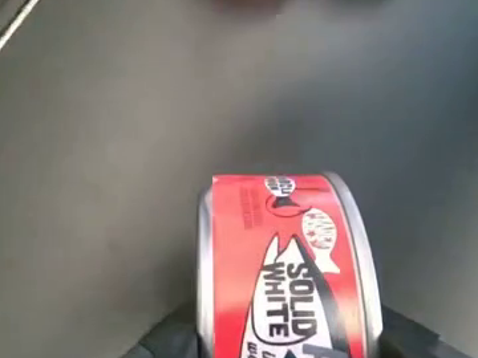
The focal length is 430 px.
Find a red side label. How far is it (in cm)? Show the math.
Location: (288, 312)
Opposite edges: (214, 323), (363, 320)
Apparent size = √((363 - 214)² + (323 - 320)²) = 149 px
True size ≈ 2.8 cm
Depth = focal length × true size / apparent size = 430 × 2.8 / 149 = 8.1 cm
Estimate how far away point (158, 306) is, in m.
0.241
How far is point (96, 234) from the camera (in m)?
0.239
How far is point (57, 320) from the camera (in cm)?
23.0
